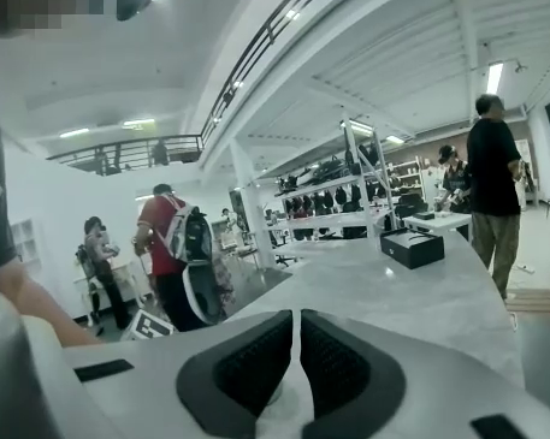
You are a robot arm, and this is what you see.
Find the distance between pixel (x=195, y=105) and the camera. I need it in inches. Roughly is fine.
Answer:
205 in.
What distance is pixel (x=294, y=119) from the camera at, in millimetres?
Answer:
3238 mm.
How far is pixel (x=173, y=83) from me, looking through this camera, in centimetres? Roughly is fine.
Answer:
453 cm.
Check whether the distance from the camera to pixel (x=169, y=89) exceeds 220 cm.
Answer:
Yes.
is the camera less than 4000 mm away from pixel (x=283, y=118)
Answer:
Yes.
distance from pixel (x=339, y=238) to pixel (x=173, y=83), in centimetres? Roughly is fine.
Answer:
634 cm.
